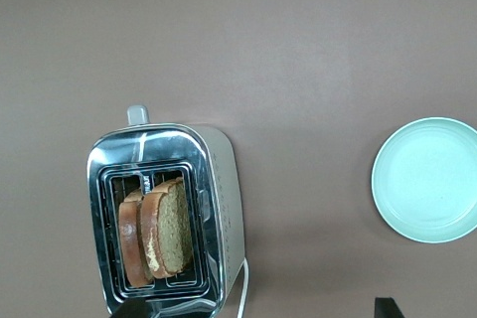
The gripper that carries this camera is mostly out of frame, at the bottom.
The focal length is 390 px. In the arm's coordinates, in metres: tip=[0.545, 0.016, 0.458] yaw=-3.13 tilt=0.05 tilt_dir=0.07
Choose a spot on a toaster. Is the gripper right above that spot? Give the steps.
Toaster: at (138, 156)
Spot straight below the gripper: (295, 170)
Offset right in the picture ≈ -0.178 m
Offset up in the picture ≈ 0.042 m
Picture right, in the arm's axes = (cos(yaw), sin(yaw)) = (cos(-3.13), sin(-3.13)) = (-1.000, -0.012)
Picture up, in the arm's axes = (-sin(yaw), cos(yaw)) = (0.012, -1.000)
Move = offset right × picture right + offset up × picture up = -0.178 × (-1.000, -0.012) + 0.042 × (0.012, -1.000) = (0.179, -0.040) m
Target = tip + move = (0.545, 0.016) + (0.179, -0.040) = (0.724, -0.024) m
Length of the move = √(0.179² + (-0.040)²) = 0.183 m
Lined up (within 0.02 m)? 0.183 ≥ 0.02, so no
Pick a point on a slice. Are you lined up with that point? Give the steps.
Slice: at (167, 240)
Spot straight below the gripper: (295, 170)
Offset right in the picture ≈ -0.140 m
Offset up in the picture ≈ -0.052 m
Picture right, in the arm's axes = (cos(yaw), sin(yaw)) = (cos(-3.13), sin(-3.13)) = (-1.000, -0.012)
Picture up, in the arm's axes = (-sin(yaw), cos(yaw)) = (0.012, -1.000)
Move = offset right × picture right + offset up × picture up = -0.140 × (-1.000, -0.012) + (-0.052) × (0.012, -1.000) = (0.139, 0.054) m
Target = tip + move = (0.545, 0.016) + (0.139, 0.054) = (0.684, 0.070) m
Length of the move = √(0.139² + 0.054²) = 0.149 m
Lined up (within 0.02 m)? 0.149 ≥ 0.02, so no
